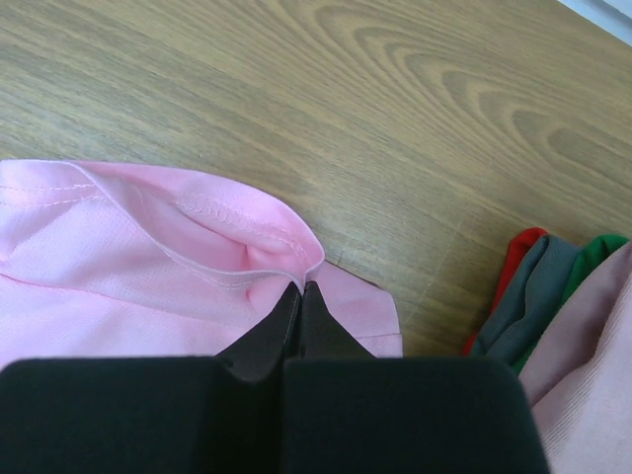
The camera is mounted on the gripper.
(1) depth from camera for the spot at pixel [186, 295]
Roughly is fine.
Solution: ~18 centimetres.
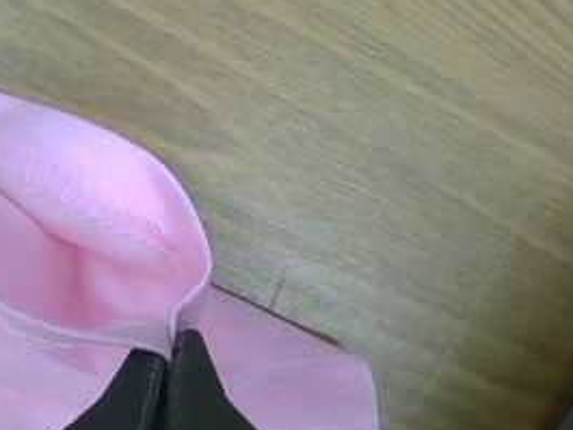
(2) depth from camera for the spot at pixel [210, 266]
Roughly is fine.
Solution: ~19 centimetres.
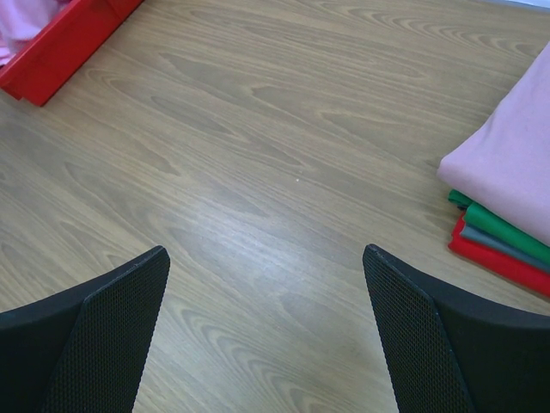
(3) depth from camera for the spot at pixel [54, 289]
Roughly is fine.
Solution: ~41 centimetres.
